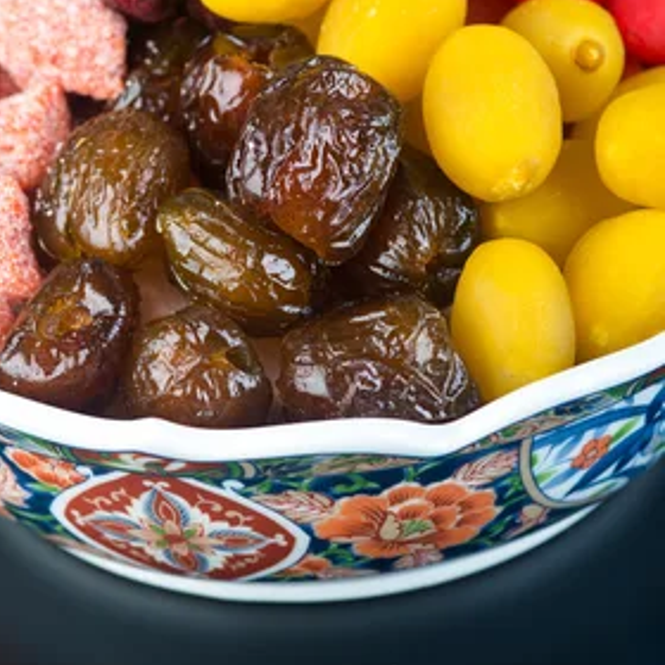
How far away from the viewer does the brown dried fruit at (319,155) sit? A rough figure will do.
Approximately 433 millimetres.
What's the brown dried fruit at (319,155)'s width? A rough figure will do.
My estimate is 26 millimetres.
